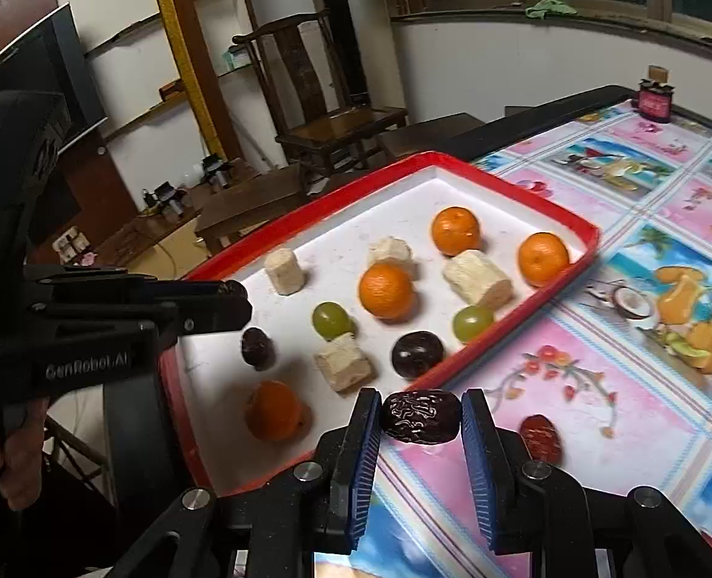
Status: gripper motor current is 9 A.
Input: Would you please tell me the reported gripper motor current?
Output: 9 A
Input: Camera distance of the small pink jar at <656, 103>? Answer in a sentence.
Output: The distance between the camera and the small pink jar at <656, 103> comes out to 37.7 centimeters.
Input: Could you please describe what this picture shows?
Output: A black gripper holds a dark, wrinkled fruit beside a red-rimmed white tray of small fruits and pale chunks on a table, with another black device at the left and wooden furniture behind.
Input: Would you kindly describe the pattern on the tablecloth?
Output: It is printed with colourful panels of fruit, flowers and beach scenes, separated by striped bands.
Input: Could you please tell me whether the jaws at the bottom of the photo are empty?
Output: No, they aren't empty.
Input: Distance of pixel <704, 245> from the lens? Answer in a sentence.
Output: The camera sees pixel <704, 245> at a depth of 21.2 centimeters.
Input: So which is further, the loose red date at <541, 436> or the tray at <531, 201>? Answer in a sentence.
Output: Depth comparison of the loose red date at <541, 436> and the tray at <531, 201>: the farther is the tray.
